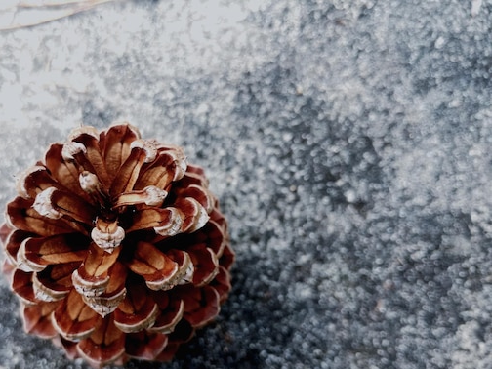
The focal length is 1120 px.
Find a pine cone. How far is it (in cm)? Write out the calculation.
Location: (116, 247)
Edge pixels: (69, 136), (163, 360)
Apparent span = √((163 - 69)² + (360 - 136)²) = 243 px
Physical span ≈ 6.3 cm
Depth = focal length · physical span / apparent span = 1120 · 6.3 / 243 = 29.0 cm
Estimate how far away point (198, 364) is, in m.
0.329
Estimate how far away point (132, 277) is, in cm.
29.2
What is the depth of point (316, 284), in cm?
33.0
